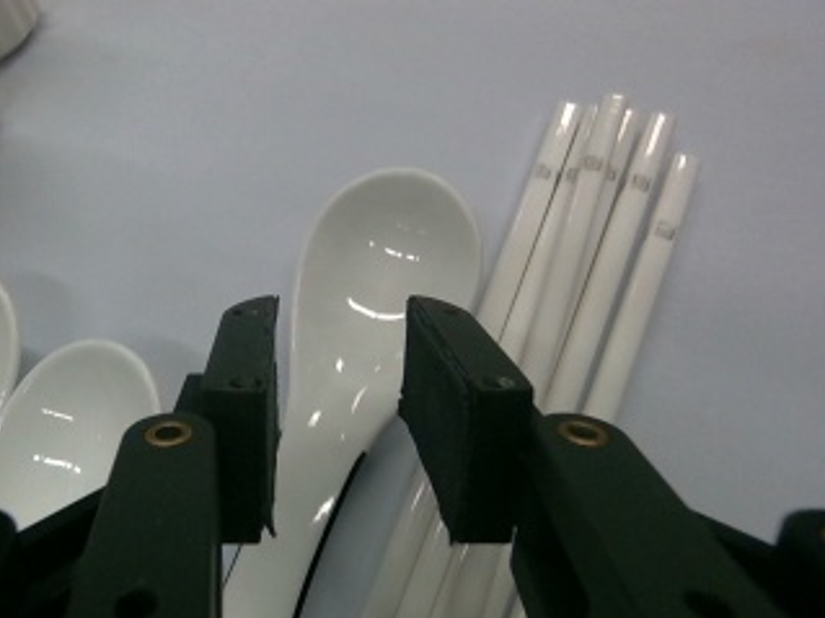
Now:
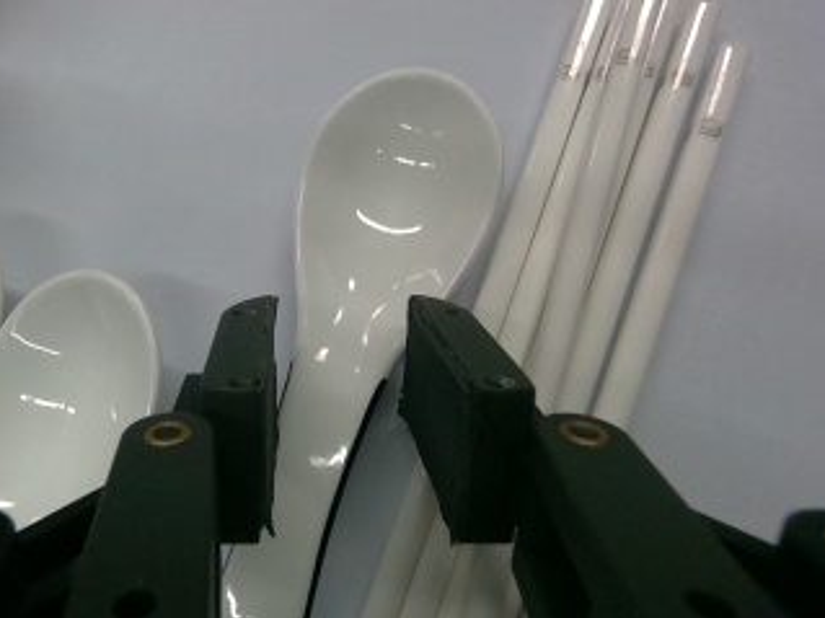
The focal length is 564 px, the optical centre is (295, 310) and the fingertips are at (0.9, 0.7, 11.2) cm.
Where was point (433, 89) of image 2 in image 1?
[420, 187]
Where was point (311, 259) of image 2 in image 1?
[306, 339]
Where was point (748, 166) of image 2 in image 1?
[698, 266]
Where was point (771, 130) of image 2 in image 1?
[719, 234]
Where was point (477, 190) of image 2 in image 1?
[456, 281]
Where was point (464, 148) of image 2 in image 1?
[445, 243]
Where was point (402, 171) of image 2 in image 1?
[390, 263]
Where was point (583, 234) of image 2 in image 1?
[550, 323]
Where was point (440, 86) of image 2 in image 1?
[427, 185]
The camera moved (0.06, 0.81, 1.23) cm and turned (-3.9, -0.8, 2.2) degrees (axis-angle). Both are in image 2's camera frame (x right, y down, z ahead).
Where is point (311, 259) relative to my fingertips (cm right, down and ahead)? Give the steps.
In image 1: (306, 339)
Lens distortion: small
With the camera's turn undone = (306, 339) rotated by (3.9, 0.8, -2.2) degrees = (314, 300)
Disparity in y = 300 - 259 = 41 px
Pixels from centre = 300 - 310 = -10 px
Depth = (focal length * move down - pixels from centre * move ahead) / disparity = (564 * 0.81 - (-10) * 1.23) / 41 = (456.84 - (-12.3)) / 41 = 469.14 / 41 = 11.4 cm
Right of the camera = (x - centre x) * depth / focal length = (311 - 295) * 11.4 / 564 = 0.3 cm
Down from the camera = (y - centre y) * depth / focal length = (259 - 310) * 11.4 / 564 = -1.0 cm
Offset = (right, down, depth) - fingertips = (0.3, -1.0, 11.4) - (0.9, 0.7, 11.2) = (-0.6, -1.7, 0.2) cm
Between the fingers? maybe
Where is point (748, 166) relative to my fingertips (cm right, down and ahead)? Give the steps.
In image 1: (698, 266)
Lens distortion: small
With the camera's turn undone = (698, 266) rotated by (3.9, 0.8, -2.2) degrees = (711, 211)
Disparity in y = 211 - 166 = 45 px
Pixels from centre = 211 - 310 = -99 px
Depth = (focal length * move down - pixels from centre * move ahead) / disparity = (564 * 0.81 - (-99) * 1.23) / 45 = (456.84 - (-121.77)) / 45 = 578.61 / 45 = 12.9 cm
Right of the camera = (x - centre x) * depth / focal length = (748 - 295) * 12.9 / 564 = 10.4 cm
Down from the camera = (y - centre y) * depth / focal length = (166 - 310) * 12.9 / 564 = -3.3 cm
Offset = (right, down, depth) - fingertips = (10.4, -3.3, 12.9) - (0.9, 0.7, 11.2) = (9.5, -4.0, 1.7) cm
Between the fingers? no
